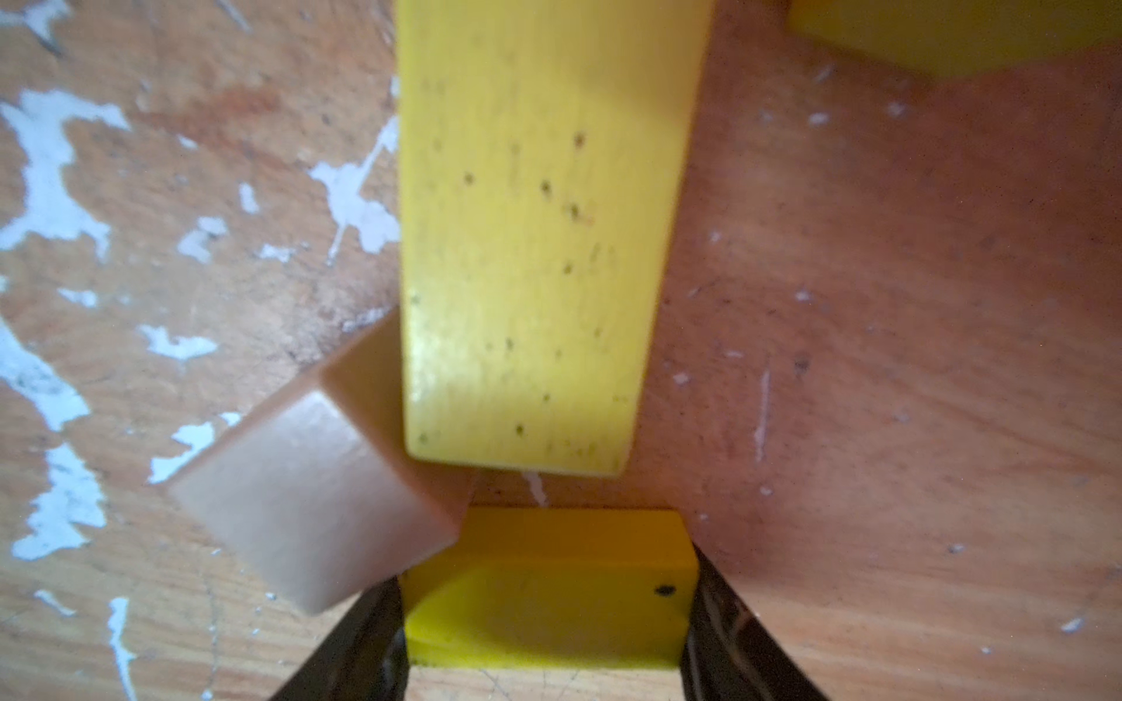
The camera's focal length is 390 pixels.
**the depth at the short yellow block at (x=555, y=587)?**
8.0 centimeters

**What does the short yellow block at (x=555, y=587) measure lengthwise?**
6.0 centimeters

